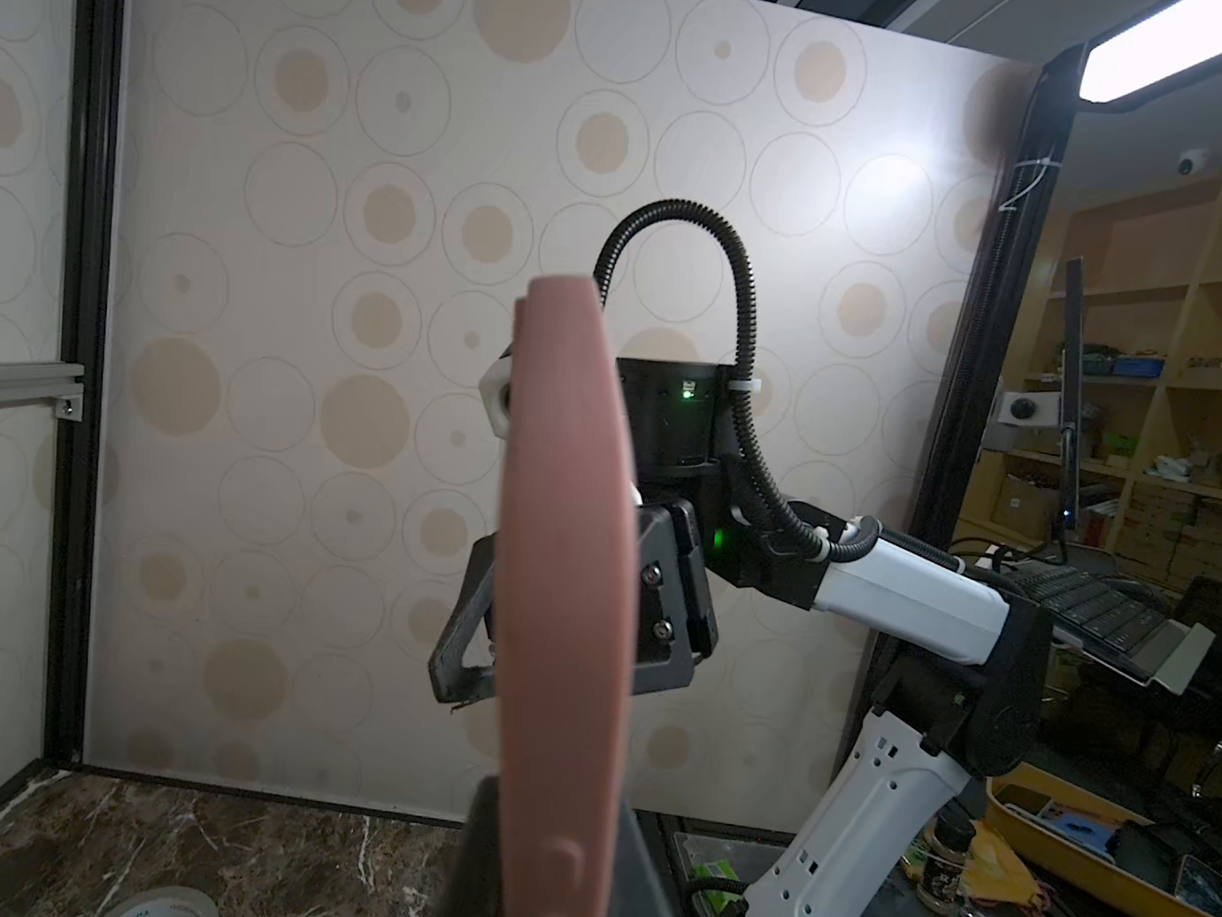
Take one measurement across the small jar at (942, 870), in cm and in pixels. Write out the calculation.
Physical size: about 11.8 cm
Endpoints: (934, 913), (955, 813)
Size in the image = sqrt((955 - 934)^2 + (913 - 813)^2) = 102 px
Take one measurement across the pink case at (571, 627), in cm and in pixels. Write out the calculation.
Physical size: about 1.3 cm
Endpoints: (496, 627), (635, 627)
Size in the image = 635 - 496 = 139 px
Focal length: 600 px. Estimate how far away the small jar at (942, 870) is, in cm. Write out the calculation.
Depth = focal length * physical size / size in the image = 600 * 11.8 / 102 = 69.4 cm
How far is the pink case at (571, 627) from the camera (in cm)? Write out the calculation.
Depth = focal length * physical size / size in the image = 600 * 1.3 / 139 = 5.6 cm
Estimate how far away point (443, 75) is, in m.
0.654
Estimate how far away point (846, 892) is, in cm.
44.4
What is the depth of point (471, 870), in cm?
7.1
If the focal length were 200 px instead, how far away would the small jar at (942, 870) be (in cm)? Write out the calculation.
Depth = focal length * physical size / size in the image = 200 * 11.8 / 102 = 23.1 cm
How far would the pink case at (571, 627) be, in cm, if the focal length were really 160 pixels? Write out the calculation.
Depth = focal length * physical size / size in the image = 160 * 1.3 / 139 = 1.5 cm
